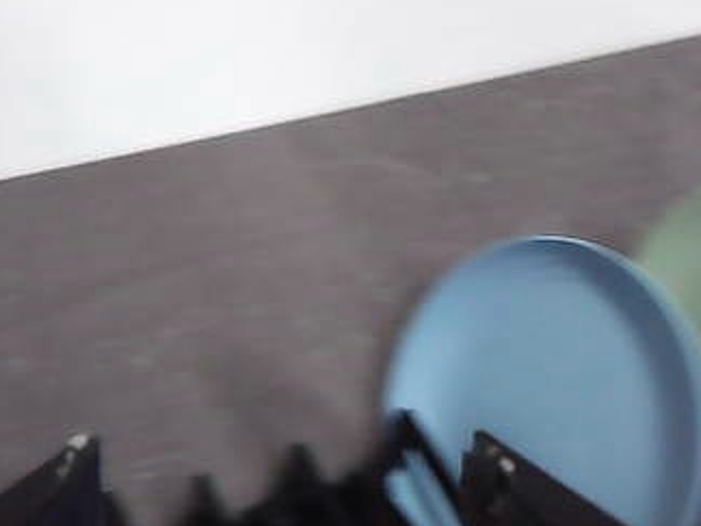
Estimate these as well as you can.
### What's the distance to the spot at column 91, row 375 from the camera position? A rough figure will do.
Approximately 648 millimeters.

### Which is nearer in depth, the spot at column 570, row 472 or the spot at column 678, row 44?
The spot at column 570, row 472.

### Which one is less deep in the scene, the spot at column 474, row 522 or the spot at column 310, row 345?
The spot at column 474, row 522.

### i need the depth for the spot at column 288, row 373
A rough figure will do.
Approximately 665 millimeters.

